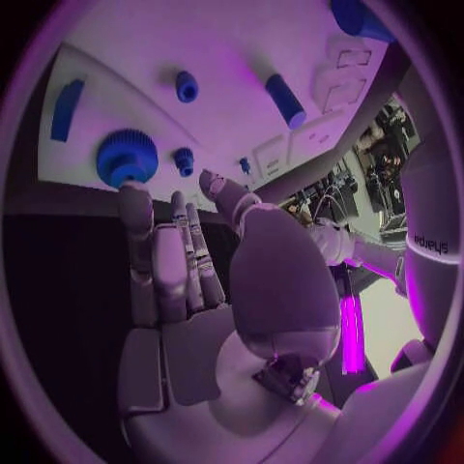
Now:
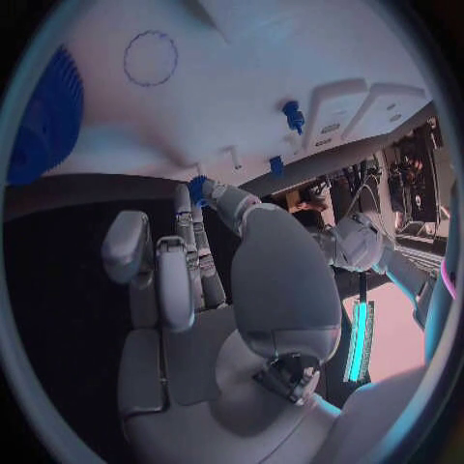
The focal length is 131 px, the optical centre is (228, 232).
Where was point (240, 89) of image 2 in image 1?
[213, 161]
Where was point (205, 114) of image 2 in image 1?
[198, 173]
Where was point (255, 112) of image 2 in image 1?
[222, 168]
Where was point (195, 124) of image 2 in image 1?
[193, 177]
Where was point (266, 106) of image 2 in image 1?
[227, 164]
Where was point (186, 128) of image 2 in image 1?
[188, 179]
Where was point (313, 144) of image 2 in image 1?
[266, 174]
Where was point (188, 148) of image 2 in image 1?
[188, 188]
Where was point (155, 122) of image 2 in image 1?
[175, 177]
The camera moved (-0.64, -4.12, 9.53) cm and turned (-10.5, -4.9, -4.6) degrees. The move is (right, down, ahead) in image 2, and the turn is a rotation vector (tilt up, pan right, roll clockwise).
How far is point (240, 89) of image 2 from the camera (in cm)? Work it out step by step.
Same point in image 1: (213, 161)
Lens distortion: too large to triangulate
Depth ≈ 6.2 cm
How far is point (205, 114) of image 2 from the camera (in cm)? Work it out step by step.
Same point in image 1: (198, 173)
Lens distortion: too large to triangulate
Depth ≈ 7.5 cm
